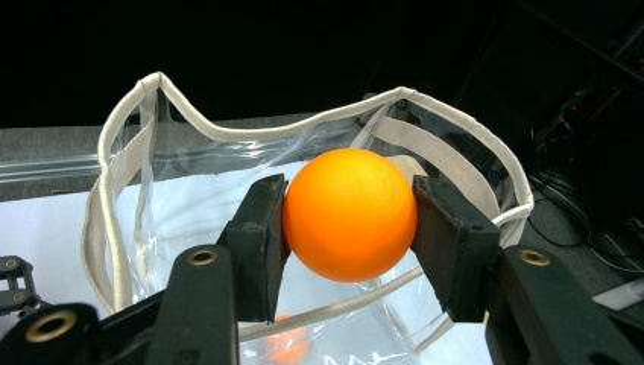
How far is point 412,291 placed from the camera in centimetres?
38.3

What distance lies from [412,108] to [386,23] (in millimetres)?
991

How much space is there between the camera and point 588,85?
1.45 metres

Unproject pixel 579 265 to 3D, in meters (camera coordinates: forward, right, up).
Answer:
(1.349, 1.063, -0.343)

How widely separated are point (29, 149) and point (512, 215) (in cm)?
146.4

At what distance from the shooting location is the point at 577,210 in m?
1.55

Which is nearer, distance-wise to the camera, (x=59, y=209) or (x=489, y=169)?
(x=489, y=169)

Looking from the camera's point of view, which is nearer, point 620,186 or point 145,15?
point 145,15

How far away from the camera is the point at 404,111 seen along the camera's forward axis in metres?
0.30

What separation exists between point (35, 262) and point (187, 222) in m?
0.14

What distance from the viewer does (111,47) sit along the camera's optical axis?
915 millimetres

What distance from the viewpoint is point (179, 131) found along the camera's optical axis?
242 mm

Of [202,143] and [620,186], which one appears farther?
[620,186]

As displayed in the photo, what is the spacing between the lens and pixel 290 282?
36.3 centimetres

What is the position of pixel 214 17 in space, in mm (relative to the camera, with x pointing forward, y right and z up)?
(938, -304, 469)

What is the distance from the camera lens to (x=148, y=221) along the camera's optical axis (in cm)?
34.5

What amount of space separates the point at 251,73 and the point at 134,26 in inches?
14.37

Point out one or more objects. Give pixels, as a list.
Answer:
- smooth orange ball (350,213)
